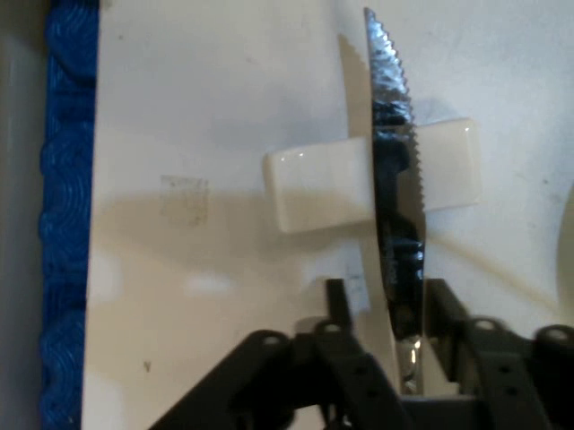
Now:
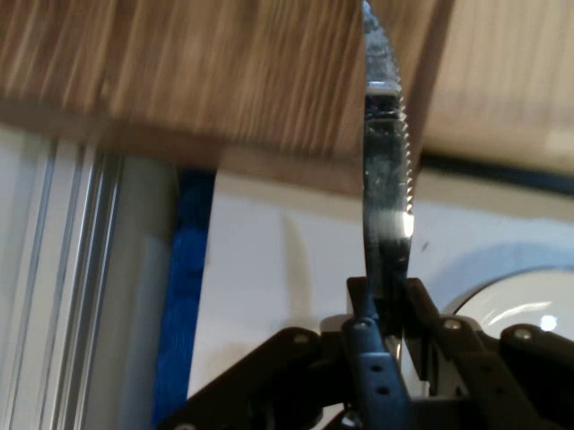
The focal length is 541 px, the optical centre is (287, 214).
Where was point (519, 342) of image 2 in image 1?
on the gripper
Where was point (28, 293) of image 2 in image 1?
out of view
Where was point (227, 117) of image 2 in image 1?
out of view
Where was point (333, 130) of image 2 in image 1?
out of view
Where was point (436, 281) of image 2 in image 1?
out of view
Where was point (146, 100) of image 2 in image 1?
out of view
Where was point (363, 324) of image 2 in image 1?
on the gripper
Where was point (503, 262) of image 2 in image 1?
out of view
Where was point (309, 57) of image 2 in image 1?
out of view
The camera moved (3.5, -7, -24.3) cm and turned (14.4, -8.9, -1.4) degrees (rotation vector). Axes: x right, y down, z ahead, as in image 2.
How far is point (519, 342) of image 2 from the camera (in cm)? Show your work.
Same point in image 1: it moves with the camera, so can't triangulate
Depth by eye ≈ 13.2 cm
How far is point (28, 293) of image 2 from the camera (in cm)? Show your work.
Same point in image 1: out of view, so can't triangulate
Depth by eye ≈ 52.1 cm
